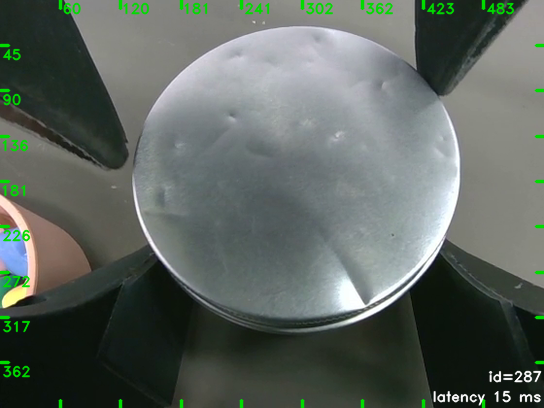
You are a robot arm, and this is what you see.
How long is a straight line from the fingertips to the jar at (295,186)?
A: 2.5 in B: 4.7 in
A

